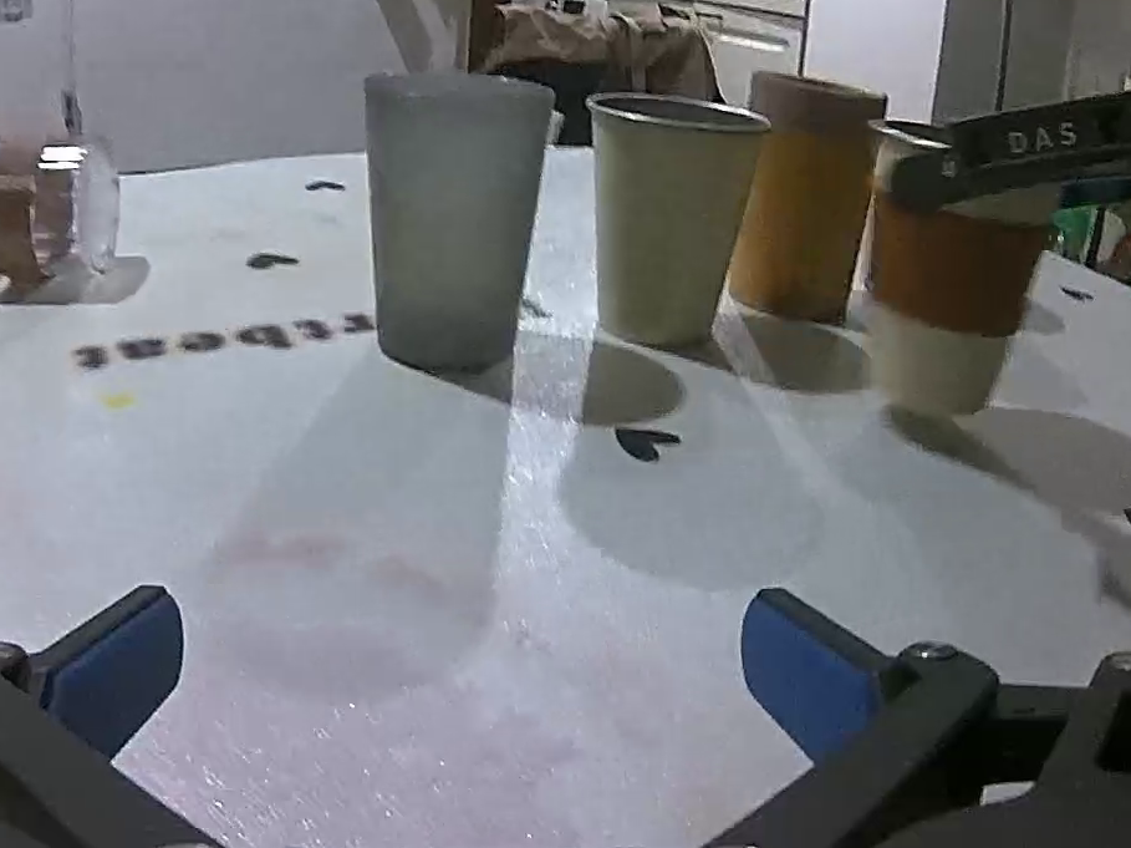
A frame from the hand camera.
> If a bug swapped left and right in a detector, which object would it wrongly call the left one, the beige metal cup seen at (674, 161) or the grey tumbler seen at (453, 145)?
The beige metal cup.
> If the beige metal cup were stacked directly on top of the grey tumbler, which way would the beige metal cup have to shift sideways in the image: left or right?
Left.
